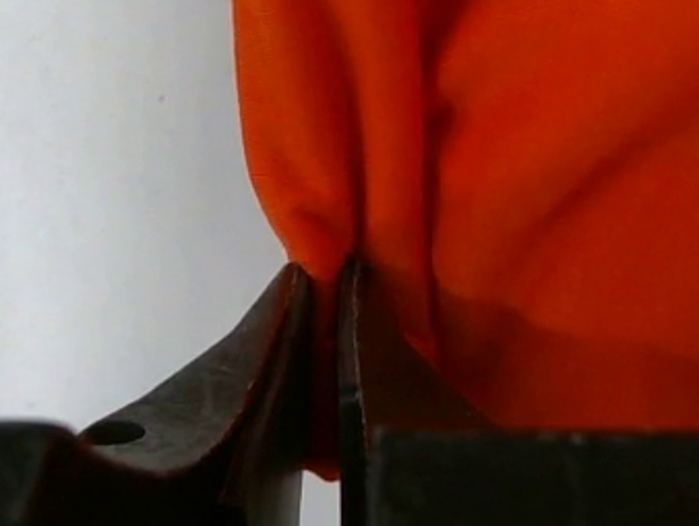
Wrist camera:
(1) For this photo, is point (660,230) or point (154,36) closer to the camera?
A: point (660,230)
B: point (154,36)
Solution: A
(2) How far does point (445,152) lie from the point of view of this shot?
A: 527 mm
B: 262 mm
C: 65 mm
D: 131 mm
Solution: D
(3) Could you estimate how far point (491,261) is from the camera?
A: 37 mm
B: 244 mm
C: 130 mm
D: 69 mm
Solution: C
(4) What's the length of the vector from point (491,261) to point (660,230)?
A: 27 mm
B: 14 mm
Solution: A
